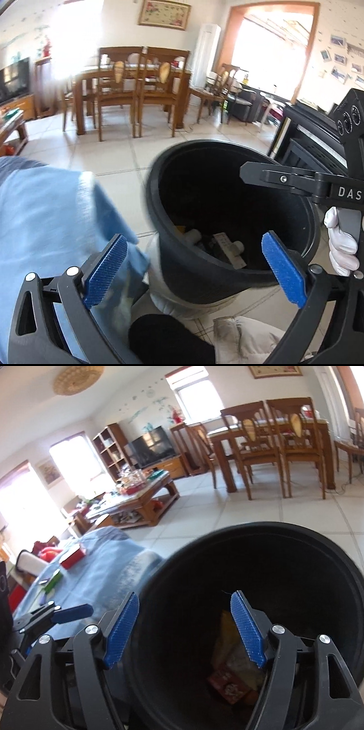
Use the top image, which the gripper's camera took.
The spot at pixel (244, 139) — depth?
approximately 234.1 centimeters
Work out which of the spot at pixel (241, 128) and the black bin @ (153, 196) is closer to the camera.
the black bin @ (153, 196)
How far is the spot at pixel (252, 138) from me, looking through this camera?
approximately 246.0 centimeters
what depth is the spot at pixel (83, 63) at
approximately 225.6 centimeters
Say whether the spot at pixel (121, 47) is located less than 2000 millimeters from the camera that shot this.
yes
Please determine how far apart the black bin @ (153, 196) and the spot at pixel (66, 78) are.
approximately 237.7 centimeters
